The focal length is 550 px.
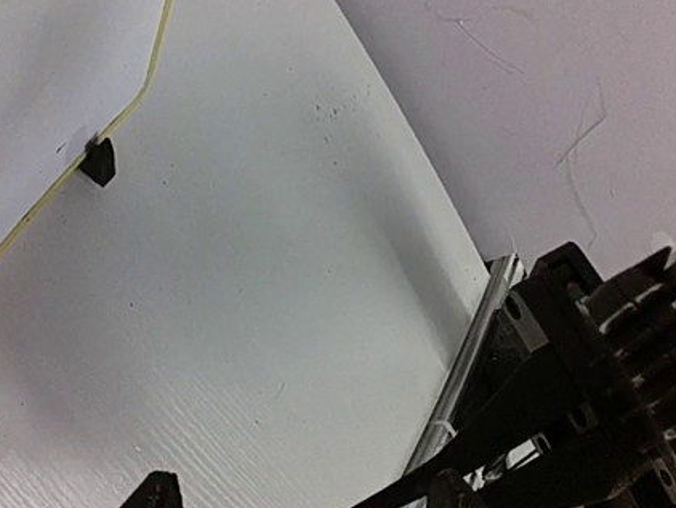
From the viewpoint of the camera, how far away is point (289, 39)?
49.9 centimetres

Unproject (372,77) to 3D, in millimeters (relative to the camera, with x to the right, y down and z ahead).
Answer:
(41, -202, 603)

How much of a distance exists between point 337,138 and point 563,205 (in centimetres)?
31.7

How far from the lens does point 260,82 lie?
17.69 inches

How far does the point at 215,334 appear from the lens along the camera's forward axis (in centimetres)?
34.6

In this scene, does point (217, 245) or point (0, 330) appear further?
point (217, 245)

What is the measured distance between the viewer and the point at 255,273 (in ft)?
1.271

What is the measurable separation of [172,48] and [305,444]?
1.017ft

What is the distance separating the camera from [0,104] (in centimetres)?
17.1

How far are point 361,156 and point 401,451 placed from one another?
28.3 centimetres

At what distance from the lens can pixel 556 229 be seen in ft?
2.173

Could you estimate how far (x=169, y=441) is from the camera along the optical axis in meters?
0.298

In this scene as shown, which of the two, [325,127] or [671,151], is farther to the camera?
[671,151]

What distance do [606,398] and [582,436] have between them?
0.043 ft

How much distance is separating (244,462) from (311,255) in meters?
0.175

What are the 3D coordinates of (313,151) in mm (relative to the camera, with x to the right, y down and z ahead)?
(-22, -91, 478)

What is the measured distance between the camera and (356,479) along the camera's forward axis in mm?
405

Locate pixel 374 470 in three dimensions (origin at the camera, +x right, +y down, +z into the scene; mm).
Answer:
(31, 178, 426)

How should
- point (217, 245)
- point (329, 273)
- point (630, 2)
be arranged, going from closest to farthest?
point (217, 245) < point (329, 273) < point (630, 2)

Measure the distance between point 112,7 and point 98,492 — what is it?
0.805ft

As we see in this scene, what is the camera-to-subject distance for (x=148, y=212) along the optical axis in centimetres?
33.0

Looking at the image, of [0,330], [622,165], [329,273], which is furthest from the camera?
[622,165]
